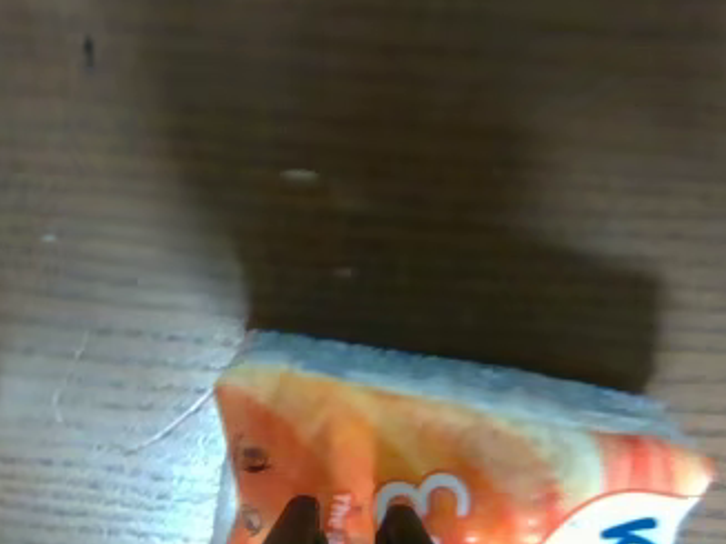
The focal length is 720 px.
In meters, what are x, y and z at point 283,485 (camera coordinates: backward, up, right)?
(-0.100, -0.030, -0.011)

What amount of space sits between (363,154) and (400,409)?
4.1cm

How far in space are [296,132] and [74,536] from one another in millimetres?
87

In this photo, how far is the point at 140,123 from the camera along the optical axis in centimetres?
11.4

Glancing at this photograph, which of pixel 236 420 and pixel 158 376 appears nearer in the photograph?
pixel 236 420

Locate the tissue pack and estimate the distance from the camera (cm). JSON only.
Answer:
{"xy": [529, 476], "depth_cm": 10.0}

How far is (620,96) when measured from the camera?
112mm

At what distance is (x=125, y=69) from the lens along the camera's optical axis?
11.2 centimetres

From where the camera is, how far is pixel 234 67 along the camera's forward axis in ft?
0.368

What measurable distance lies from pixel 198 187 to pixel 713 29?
0.083 meters

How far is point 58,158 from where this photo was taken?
116 mm

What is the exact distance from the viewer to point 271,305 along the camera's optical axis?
12.2cm

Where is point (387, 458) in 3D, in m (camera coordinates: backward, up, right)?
(-0.099, -0.026, 0.003)

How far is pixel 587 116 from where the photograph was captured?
113mm

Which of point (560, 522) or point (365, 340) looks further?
point (365, 340)

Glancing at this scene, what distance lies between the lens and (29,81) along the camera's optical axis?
113mm

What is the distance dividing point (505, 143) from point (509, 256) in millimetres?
18
